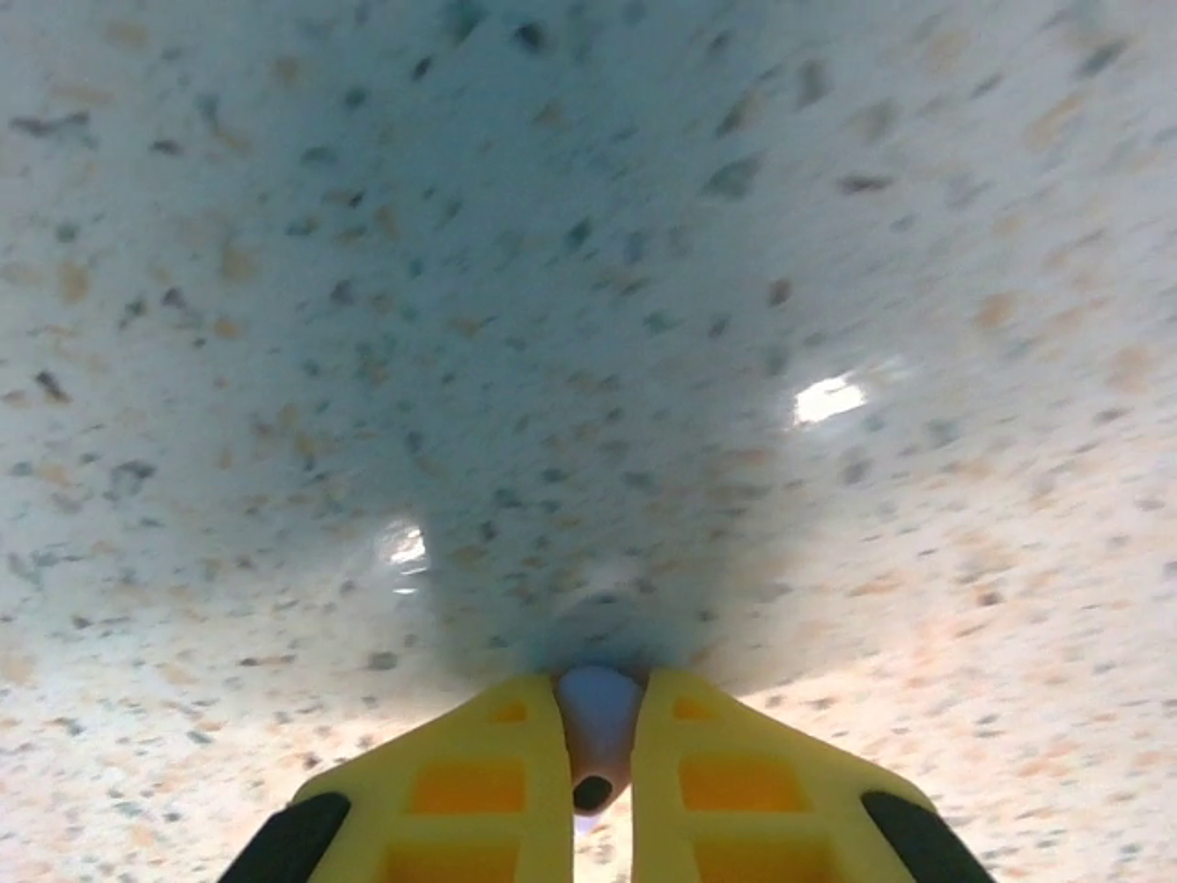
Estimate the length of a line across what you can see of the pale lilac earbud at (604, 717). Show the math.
Actual span ≈ 1.5 cm
Opposite edges: (597, 667), (617, 796)
Span in the image = √((617 − 597)² + (796 − 667)²) = 131 px
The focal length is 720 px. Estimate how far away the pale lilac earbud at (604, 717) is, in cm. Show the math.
Distance from the camera = focal length × actual span ÷ span in the image = 720 × 1.5 ÷ 131 = 8.2 cm
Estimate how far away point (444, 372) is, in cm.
7.4
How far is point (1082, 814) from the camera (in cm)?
10.8
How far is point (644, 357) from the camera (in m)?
0.073
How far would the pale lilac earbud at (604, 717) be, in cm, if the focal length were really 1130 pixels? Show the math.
Distance from the camera = focal length × actual span ÷ span in the image = 1130 × 1.5 ÷ 131 = 12.9 cm
